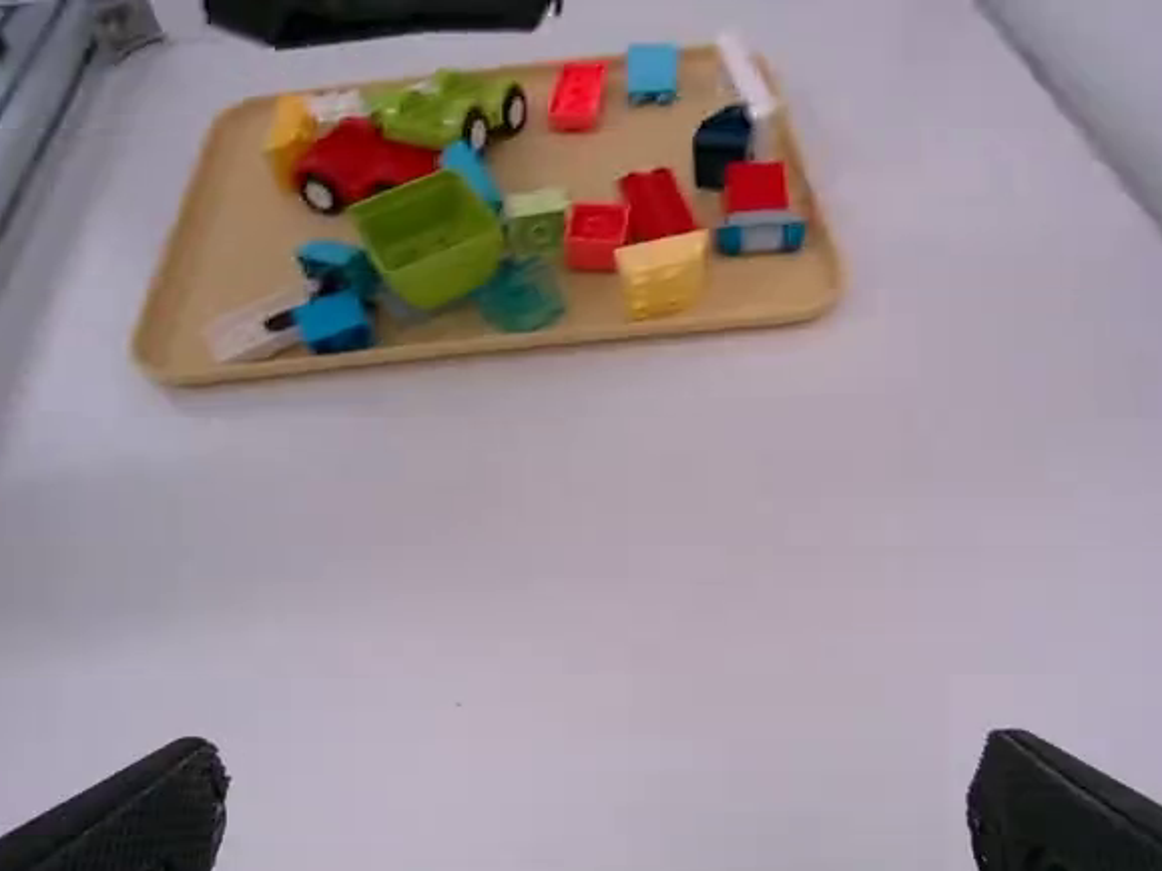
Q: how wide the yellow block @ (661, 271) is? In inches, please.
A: ~1.7 inches
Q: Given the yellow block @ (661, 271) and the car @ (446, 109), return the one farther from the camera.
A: the car
